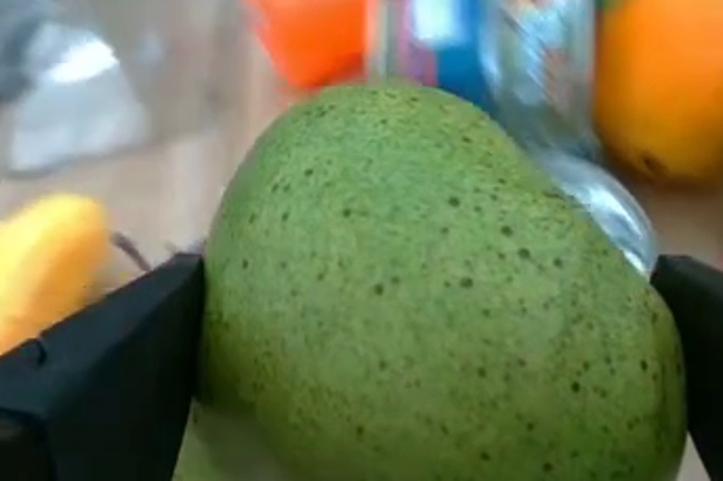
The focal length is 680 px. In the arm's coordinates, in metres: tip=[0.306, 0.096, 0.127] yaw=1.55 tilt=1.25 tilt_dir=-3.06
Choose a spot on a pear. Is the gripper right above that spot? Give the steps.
Pear: at (440, 318)
Going straight down, the gripper lands at: (425, 282)
Error right in the image: about 0.005 m
Error up in the image: about -0.024 m
Image right, in the arm's axes = (cos(yaw), sin(yaw)) = (cos(1.55), sin(1.55)) = (0.021, 1.000)
Image up, in the arm's axes = (-sin(yaw), cos(yaw)) = (-1.000, 0.021)
Move = error right * image right + error up * image up = 0.005 * (0.021, 1.000) + (-0.024) * (-1.000, 0.021) = (0.024, 0.004) m
Goal = tip + move = (0.306, 0.096) + (0.024, 0.004) = (0.330, 0.100) m
Distance to move = sqrt(0.024^2 + 0.004^2) = 0.024 m
Lined up (within 0.02 m)? 0.024 >= 0.02, so no
